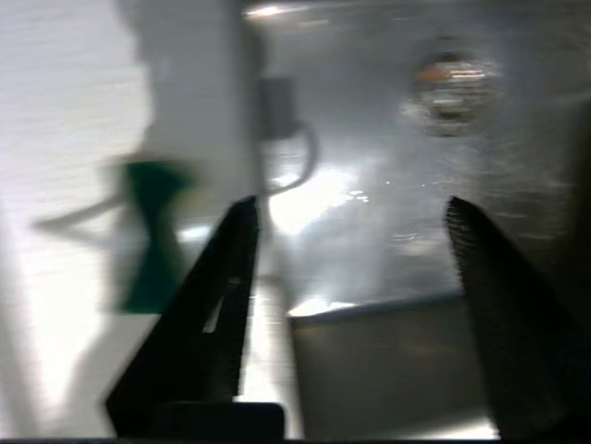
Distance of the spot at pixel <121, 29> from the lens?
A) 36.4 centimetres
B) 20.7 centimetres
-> B) 20.7 centimetres
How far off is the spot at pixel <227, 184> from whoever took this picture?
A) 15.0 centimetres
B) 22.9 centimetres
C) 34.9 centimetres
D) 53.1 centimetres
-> B) 22.9 centimetres
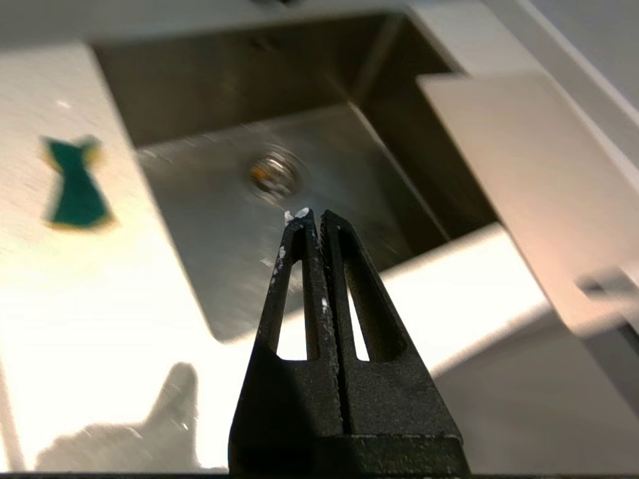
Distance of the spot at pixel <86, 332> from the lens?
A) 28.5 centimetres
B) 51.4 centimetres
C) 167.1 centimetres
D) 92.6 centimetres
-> A) 28.5 centimetres
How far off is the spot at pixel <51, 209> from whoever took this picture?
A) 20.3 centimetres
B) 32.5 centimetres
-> B) 32.5 centimetres
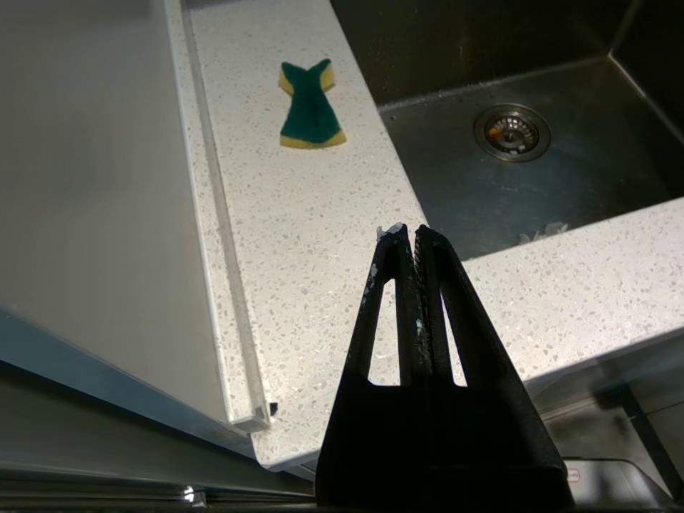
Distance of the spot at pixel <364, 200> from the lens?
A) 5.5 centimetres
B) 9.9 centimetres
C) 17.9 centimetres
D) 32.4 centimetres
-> D) 32.4 centimetres
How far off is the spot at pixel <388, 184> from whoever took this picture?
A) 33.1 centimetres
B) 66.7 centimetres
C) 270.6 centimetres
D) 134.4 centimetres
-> A) 33.1 centimetres
